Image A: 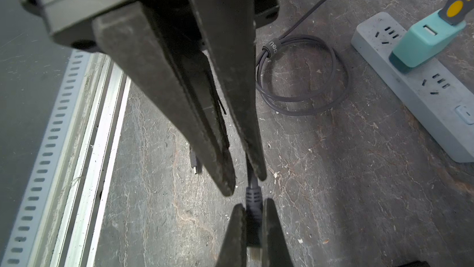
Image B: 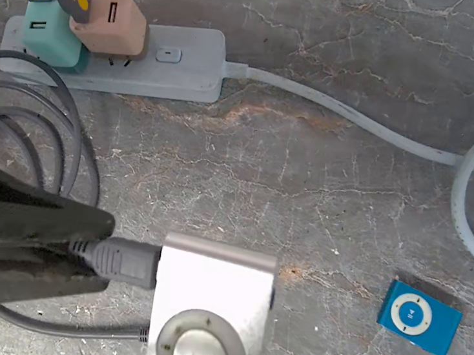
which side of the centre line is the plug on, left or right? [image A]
right
